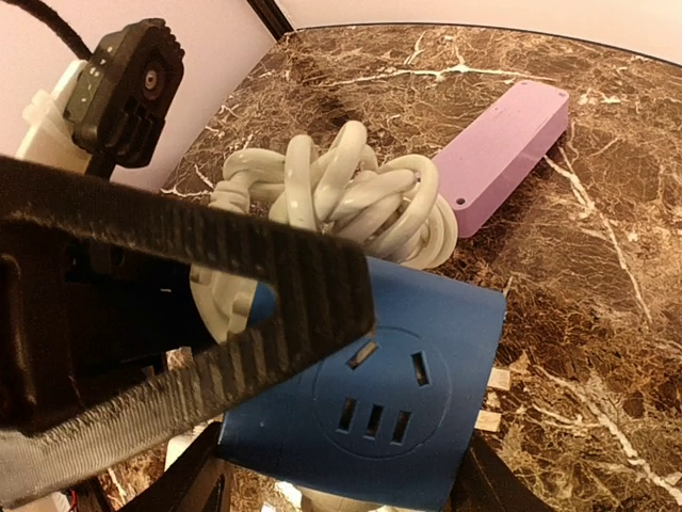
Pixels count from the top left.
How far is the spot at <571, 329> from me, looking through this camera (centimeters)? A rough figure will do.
20
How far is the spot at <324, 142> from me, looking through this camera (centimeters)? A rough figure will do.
38
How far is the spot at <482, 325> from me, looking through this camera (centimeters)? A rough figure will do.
8
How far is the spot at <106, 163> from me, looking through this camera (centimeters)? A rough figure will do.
11
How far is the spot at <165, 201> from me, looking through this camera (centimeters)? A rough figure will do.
6
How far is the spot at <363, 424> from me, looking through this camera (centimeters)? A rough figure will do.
8
